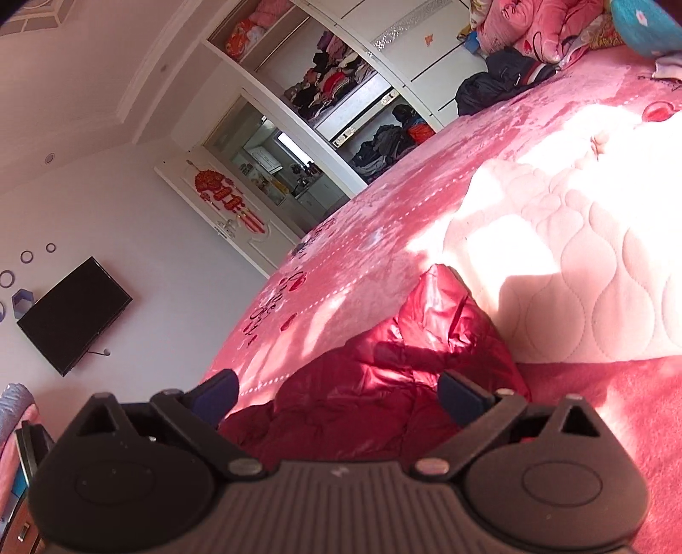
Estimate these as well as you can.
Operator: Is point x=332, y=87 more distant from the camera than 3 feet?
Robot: yes
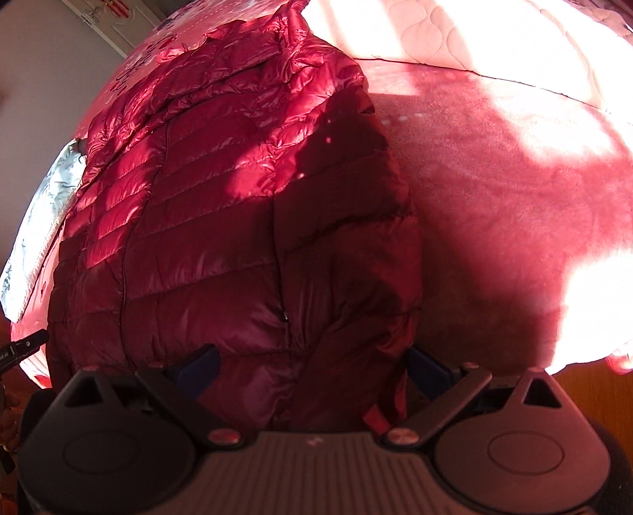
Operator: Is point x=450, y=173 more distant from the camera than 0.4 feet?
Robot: yes
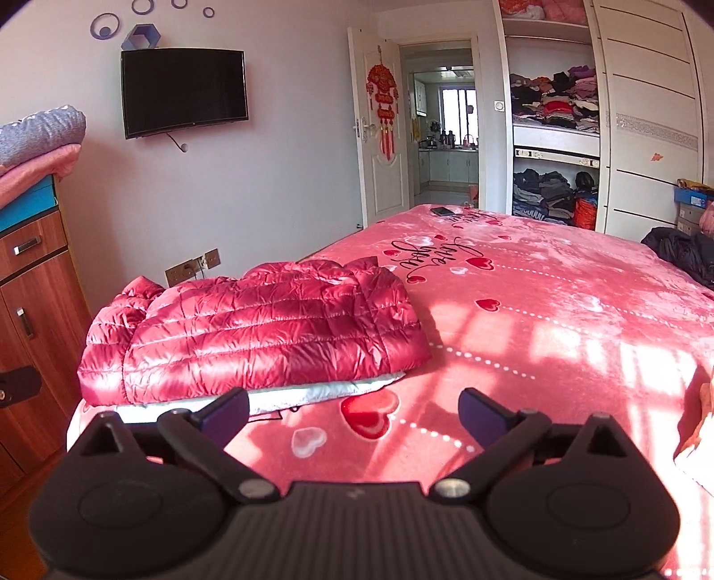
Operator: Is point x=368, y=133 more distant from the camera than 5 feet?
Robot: yes
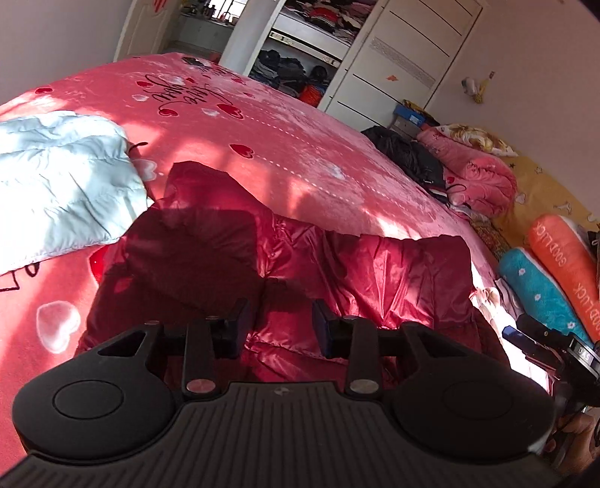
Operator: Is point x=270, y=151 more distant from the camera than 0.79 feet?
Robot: yes
